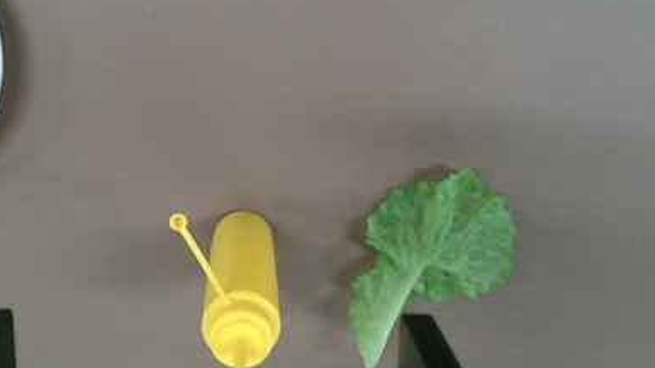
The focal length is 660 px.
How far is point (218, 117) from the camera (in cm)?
51.1
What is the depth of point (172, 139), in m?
0.51
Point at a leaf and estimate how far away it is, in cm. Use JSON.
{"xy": [442, 234], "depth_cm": 50.6}
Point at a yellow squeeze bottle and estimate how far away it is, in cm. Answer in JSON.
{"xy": [241, 311], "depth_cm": 38.5}
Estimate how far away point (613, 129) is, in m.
0.52
